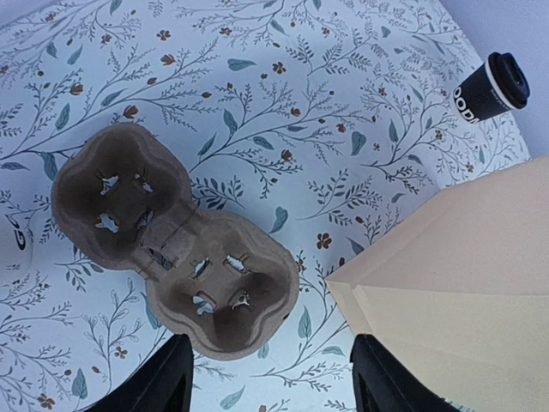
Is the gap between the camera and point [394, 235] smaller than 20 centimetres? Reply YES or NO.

NO.

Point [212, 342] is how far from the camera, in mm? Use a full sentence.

From the lens, point [212, 342] is about 200 millimetres away.

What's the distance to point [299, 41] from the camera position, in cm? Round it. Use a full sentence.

Point [299, 41] lies at roughly 33 centimetres from the camera.

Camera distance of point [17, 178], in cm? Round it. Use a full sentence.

Looking through the camera, point [17, 178] is about 22 centimetres away.

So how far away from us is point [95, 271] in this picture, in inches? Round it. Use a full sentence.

In camera coordinates, point [95, 271] has a depth of 9 inches.

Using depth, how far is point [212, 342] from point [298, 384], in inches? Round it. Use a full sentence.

The straight-line distance between point [212, 342] and point [298, 384] is 4 inches.

